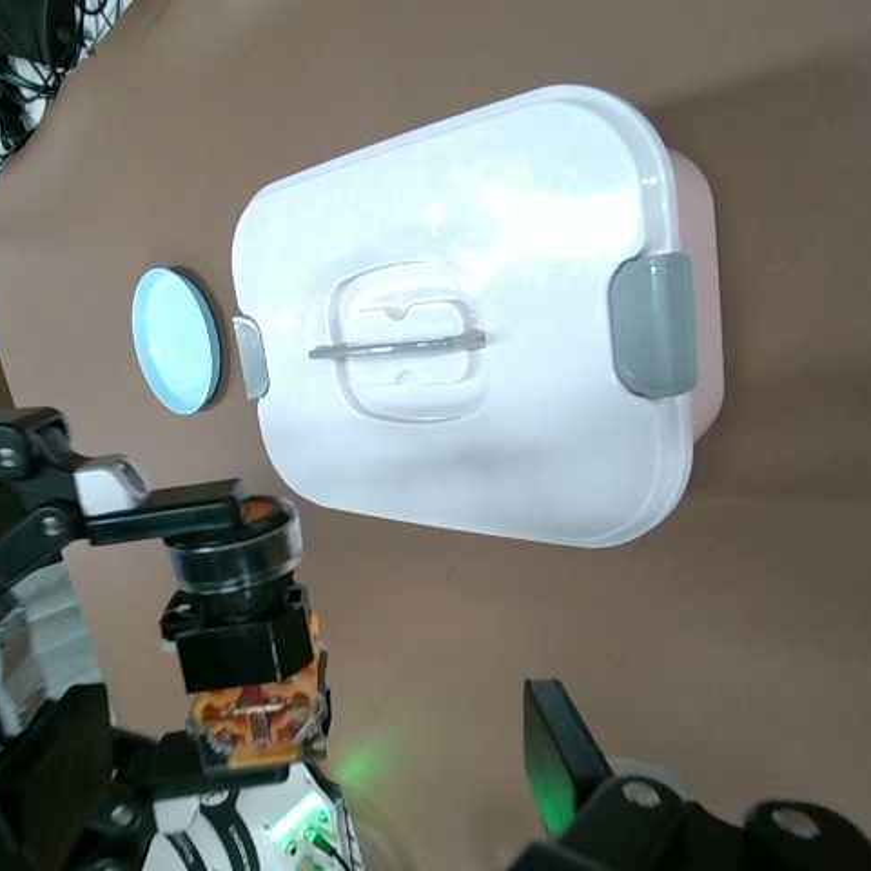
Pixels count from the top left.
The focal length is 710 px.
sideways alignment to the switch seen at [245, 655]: Left: 2.4 cm.
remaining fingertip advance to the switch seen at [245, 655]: 4.4 cm.
